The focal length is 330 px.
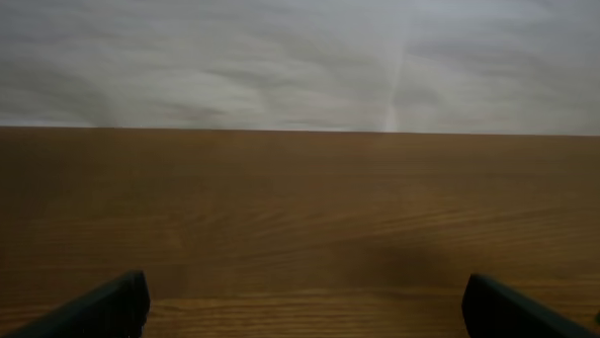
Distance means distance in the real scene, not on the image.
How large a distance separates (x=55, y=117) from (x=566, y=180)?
88.8 cm

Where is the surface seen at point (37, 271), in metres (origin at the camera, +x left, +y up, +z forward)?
(0.248, -0.097, 0.309)

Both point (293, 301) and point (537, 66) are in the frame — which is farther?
point (537, 66)

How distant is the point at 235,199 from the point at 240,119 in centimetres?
23.9

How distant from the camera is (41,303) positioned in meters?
0.28

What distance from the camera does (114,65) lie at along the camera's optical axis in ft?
1.82

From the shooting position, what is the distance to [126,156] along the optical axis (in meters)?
0.51

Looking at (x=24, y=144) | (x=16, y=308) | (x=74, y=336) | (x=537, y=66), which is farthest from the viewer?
(x=537, y=66)

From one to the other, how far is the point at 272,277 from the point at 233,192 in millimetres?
157

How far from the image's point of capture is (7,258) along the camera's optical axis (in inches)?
12.64

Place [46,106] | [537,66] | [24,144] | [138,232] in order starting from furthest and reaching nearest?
[537,66], [46,106], [24,144], [138,232]

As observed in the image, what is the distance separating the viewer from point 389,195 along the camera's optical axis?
1.518ft

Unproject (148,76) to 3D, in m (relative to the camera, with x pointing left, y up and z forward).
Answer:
(0.263, 0.161, 0.570)

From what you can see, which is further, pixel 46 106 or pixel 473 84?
pixel 473 84

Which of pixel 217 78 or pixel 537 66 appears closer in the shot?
pixel 217 78

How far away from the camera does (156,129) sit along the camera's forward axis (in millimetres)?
606

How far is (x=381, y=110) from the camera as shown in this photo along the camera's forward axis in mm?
646

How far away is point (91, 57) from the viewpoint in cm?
54.5

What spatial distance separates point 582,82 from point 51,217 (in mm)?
938

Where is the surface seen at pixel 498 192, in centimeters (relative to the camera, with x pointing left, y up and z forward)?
(-30.1, -3.6, 49.1)

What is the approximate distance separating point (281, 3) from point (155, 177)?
0.34m

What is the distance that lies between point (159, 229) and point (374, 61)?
1.501 feet

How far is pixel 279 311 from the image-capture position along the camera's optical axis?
290mm
